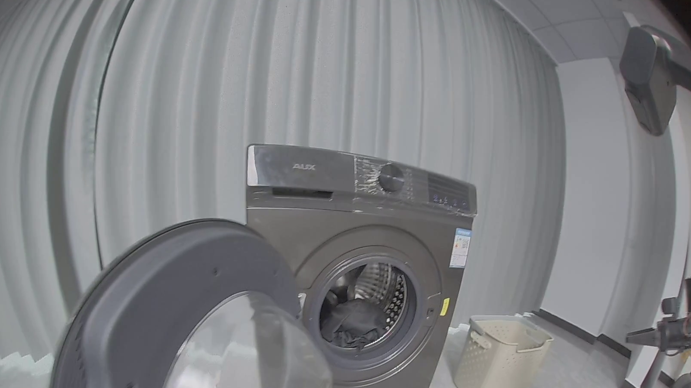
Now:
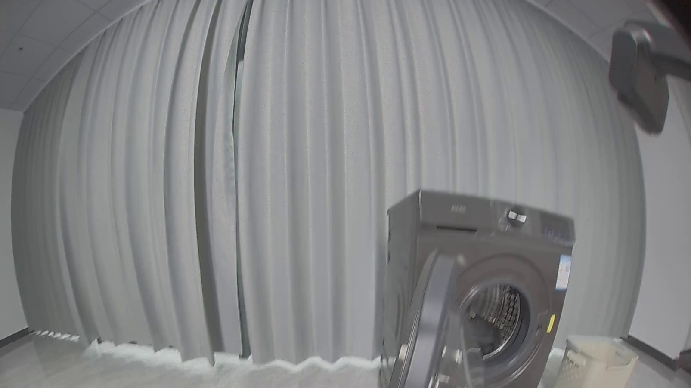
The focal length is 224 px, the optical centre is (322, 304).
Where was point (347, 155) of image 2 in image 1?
[219, 116]
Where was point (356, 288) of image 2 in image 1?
hidden
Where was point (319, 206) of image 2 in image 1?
[183, 176]
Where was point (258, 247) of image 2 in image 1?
[119, 229]
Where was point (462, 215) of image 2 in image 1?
[310, 174]
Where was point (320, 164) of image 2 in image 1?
[186, 127]
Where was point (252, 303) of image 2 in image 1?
hidden
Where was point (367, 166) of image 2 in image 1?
[240, 128]
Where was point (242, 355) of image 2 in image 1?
hidden
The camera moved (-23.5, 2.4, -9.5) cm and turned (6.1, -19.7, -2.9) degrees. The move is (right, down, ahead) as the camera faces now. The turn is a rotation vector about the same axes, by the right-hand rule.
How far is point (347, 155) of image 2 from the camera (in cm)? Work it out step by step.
In image 1: (219, 116)
Lens distortion: too large to triangulate
Depth ≈ 96.8 cm
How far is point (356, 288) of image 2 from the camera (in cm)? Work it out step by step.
In image 1: hidden, so can't triangulate
Depth ≈ 117.1 cm
